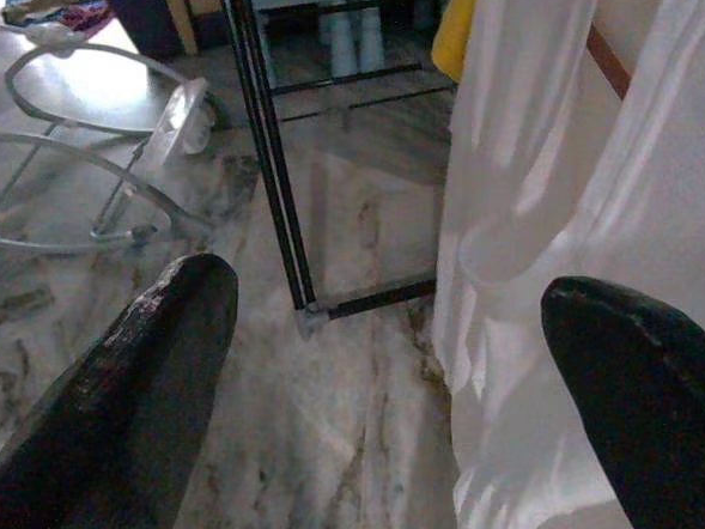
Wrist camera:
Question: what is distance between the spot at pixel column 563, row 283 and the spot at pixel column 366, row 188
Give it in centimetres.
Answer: 104.7

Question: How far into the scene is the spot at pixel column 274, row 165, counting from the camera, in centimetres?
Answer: 73.9

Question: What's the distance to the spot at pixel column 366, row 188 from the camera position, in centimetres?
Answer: 112.8

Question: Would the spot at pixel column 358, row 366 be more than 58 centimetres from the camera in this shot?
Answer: yep

